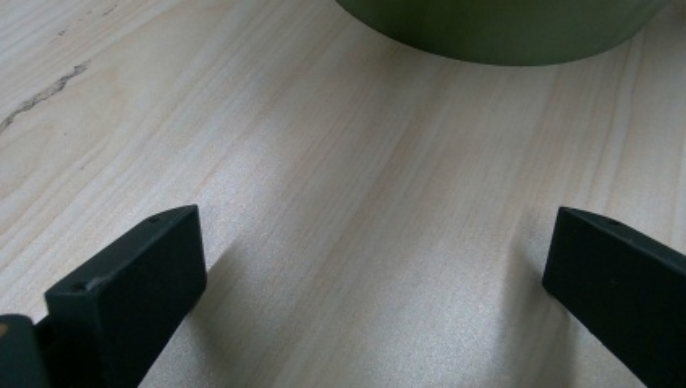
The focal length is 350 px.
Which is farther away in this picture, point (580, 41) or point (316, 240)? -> point (580, 41)
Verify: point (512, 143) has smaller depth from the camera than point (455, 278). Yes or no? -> No.
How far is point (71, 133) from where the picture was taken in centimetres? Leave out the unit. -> 11.9
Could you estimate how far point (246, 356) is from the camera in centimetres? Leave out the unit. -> 8.8
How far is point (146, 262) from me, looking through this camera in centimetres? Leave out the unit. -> 6.3
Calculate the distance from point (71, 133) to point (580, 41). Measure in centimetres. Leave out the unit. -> 18.0
